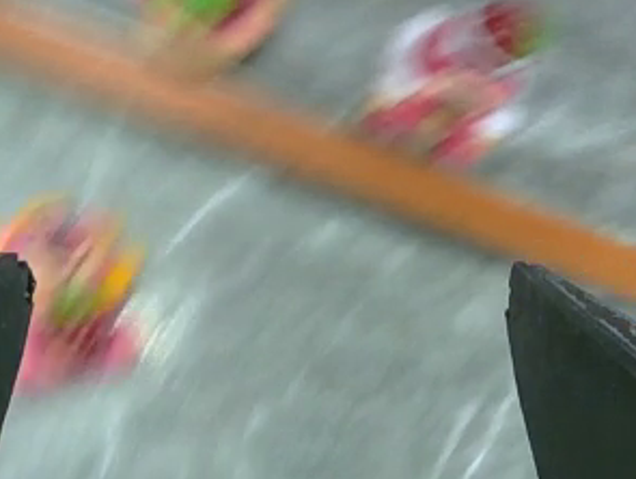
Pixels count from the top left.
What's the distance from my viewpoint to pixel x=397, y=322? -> About 0.334 m from the camera.
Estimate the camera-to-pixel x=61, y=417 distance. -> It's roughly 0.296 m from the lens.
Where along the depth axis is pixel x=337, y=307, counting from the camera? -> Approximately 0.329 m.
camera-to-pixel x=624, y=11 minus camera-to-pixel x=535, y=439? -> Estimated 0.259 m.
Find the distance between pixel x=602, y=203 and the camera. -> I'd say 0.368 m.
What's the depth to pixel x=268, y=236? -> It's roughly 0.327 m from the lens.
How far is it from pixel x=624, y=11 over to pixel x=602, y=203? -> They're about 0.097 m apart.
